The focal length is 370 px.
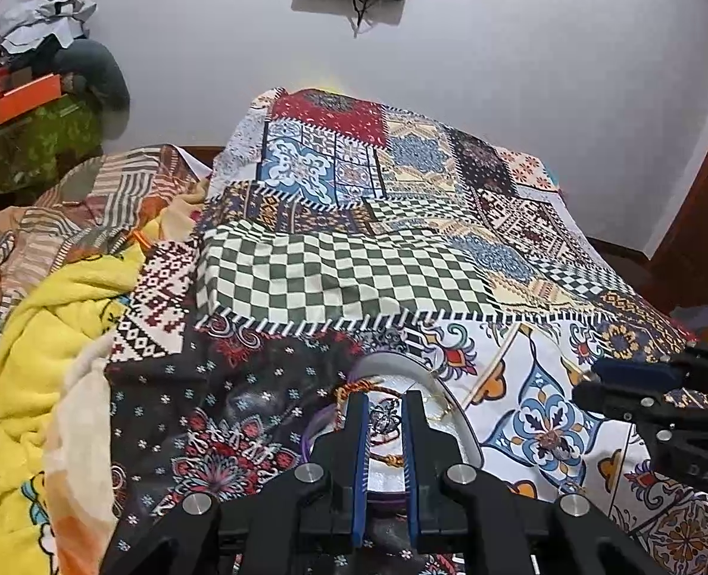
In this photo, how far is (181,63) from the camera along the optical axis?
1.173m

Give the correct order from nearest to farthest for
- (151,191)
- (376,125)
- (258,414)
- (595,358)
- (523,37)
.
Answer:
1. (258,414)
2. (595,358)
3. (376,125)
4. (151,191)
5. (523,37)

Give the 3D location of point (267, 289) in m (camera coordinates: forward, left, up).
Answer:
(0.293, 0.071, -0.001)

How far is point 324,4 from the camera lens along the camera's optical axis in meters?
1.078

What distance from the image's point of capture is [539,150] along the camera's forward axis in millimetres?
1494

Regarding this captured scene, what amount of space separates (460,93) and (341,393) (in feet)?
4.936

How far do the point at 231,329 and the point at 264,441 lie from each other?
3.15 inches

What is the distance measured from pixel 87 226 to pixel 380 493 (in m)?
0.810

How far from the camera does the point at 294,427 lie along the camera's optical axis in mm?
209

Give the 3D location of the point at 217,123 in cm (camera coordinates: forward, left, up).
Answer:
(137.8, 59.2, 70.1)

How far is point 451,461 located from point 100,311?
386 mm

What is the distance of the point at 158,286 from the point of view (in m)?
0.297

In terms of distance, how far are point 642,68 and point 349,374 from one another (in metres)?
2.020

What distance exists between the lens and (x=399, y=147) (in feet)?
2.300

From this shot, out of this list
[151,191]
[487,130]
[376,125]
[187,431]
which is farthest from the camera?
[487,130]

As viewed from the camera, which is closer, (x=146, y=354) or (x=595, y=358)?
(x=146, y=354)

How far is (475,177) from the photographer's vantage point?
697mm

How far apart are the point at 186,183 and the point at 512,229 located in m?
0.774

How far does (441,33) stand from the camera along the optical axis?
3.802ft

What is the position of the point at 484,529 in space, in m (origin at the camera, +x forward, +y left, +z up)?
(0.055, -0.024, -0.046)

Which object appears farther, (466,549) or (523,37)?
(523,37)

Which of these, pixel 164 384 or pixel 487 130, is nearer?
pixel 164 384

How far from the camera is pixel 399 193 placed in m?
0.605
